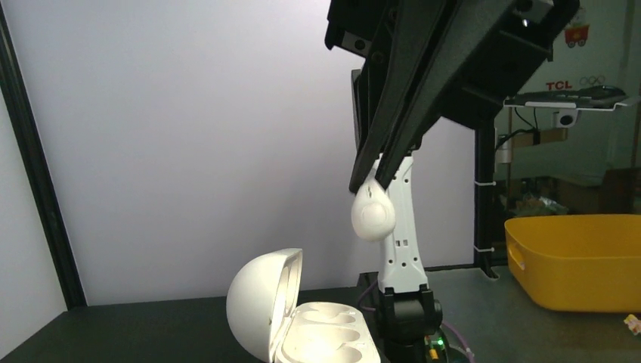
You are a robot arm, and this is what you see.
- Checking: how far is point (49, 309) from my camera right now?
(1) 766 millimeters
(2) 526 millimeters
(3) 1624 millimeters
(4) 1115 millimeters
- 1
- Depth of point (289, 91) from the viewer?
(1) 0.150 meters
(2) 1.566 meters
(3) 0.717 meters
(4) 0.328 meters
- 3
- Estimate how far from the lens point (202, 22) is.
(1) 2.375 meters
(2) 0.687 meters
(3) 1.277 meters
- 2
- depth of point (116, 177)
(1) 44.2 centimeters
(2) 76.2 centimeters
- 2
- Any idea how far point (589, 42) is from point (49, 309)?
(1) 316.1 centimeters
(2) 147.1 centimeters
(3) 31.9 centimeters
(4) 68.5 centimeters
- 1
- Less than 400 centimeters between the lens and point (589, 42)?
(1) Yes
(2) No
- 1
